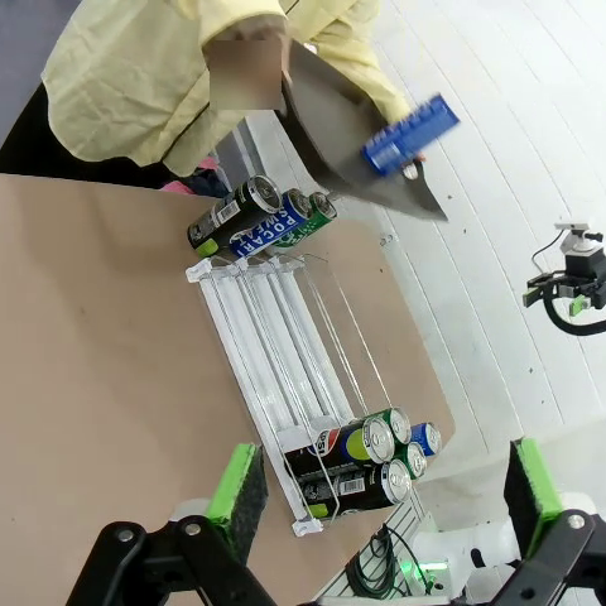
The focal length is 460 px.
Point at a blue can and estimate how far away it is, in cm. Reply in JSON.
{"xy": [296, 213], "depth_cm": 61.4}
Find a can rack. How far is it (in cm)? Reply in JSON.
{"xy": [273, 318], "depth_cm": 67.9}
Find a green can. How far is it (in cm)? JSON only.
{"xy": [326, 213], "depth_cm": 69.2}
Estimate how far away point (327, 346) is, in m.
0.783
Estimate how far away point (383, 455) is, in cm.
50.4
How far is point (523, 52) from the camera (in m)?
1.771
